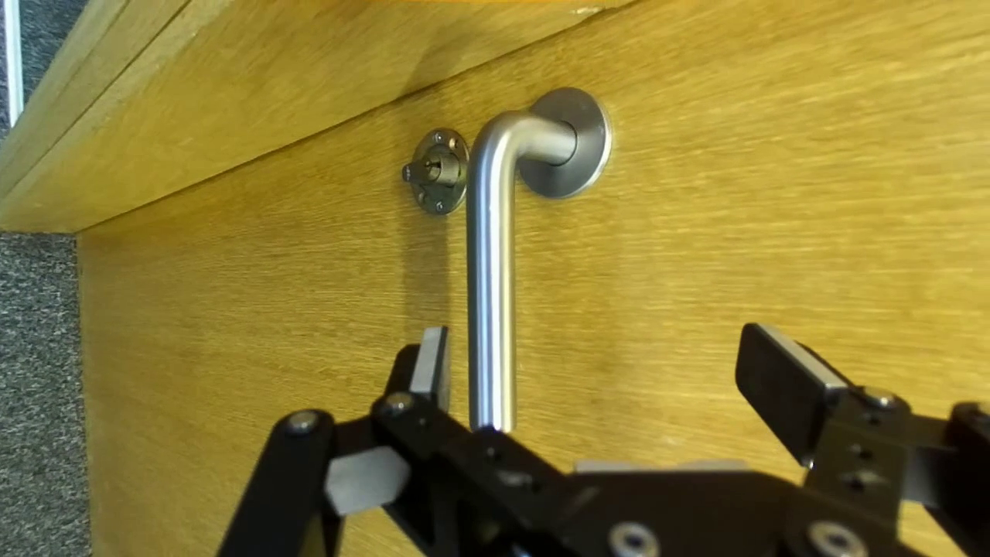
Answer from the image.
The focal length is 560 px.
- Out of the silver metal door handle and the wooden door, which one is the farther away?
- the silver metal door handle
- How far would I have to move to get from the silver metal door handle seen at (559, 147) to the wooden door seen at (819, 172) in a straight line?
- 95 mm
